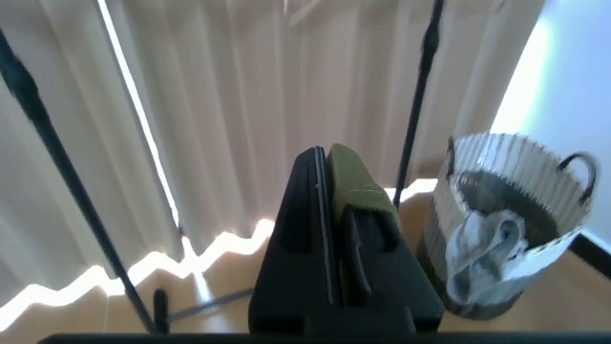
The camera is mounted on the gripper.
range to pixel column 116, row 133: 83.6 cm
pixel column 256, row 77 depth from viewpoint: 88.4 cm
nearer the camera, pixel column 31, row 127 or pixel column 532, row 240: Pixel column 31, row 127
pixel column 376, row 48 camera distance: 96.8 cm
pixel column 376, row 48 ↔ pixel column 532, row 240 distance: 78.6 cm
